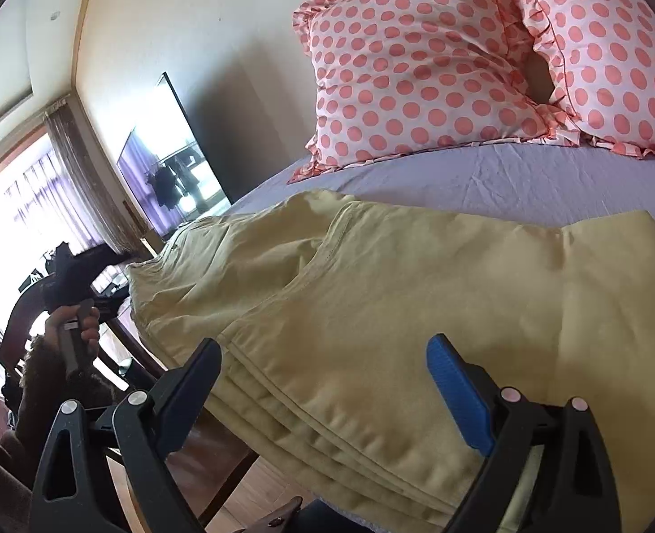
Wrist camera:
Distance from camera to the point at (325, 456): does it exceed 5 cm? yes
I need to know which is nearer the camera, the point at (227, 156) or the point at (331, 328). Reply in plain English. The point at (331, 328).
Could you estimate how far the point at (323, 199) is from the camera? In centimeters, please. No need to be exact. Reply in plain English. Around 32 cm.
